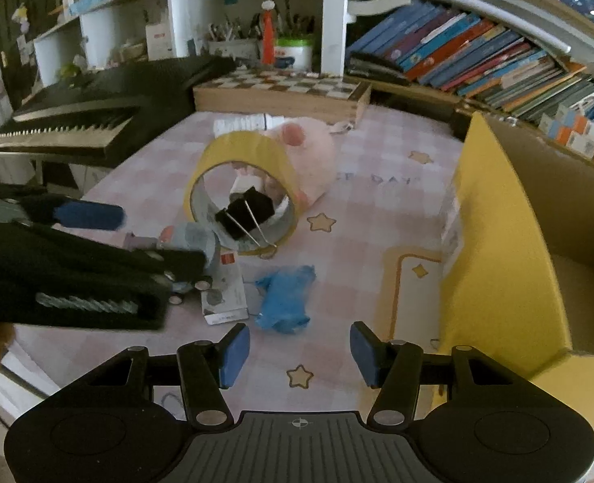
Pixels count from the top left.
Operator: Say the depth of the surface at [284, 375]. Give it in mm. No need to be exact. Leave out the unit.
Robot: 172
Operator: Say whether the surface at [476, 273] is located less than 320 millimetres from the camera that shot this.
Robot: Yes
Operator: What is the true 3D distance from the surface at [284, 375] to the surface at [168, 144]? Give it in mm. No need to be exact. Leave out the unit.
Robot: 359
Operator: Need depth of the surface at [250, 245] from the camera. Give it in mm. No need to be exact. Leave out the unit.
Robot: 237
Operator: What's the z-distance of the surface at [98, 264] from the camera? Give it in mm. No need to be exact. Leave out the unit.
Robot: 89
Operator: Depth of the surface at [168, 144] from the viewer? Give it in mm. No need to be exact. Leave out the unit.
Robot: 392
